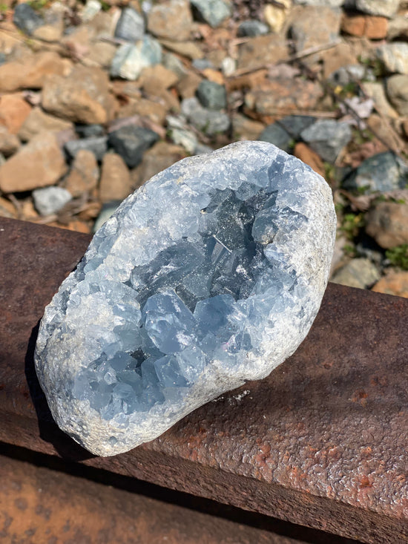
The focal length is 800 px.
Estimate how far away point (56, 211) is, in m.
0.433
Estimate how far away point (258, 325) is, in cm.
23.8
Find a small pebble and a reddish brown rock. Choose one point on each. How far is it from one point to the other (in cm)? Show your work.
Small pebble: at (50, 200), depth ≈ 43.1 cm
Reddish brown rock: at (283, 96), depth ≈ 48.4 cm
Offset in the image plane ≈ 14.7 cm
Depth offset = 48.4 - 43.1 = 5.3 cm
Distance = √(offset in the image plane² + depth offset²) = √(14.7² + 5.3²) = 15.6 cm
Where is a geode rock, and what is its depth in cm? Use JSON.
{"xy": [187, 293], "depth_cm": 24.9}
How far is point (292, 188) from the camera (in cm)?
25.0
